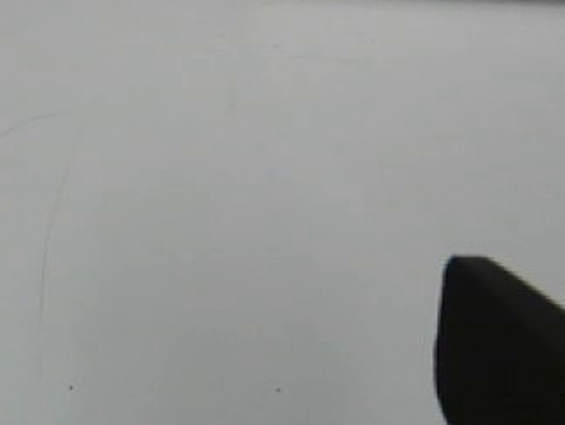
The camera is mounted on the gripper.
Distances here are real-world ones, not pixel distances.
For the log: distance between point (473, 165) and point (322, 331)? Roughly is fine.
Roughly 130 millimetres.
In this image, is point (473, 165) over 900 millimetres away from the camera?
No.
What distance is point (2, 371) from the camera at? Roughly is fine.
Roughly 365 millimetres.
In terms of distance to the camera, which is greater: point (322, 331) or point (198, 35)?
Point (198, 35).
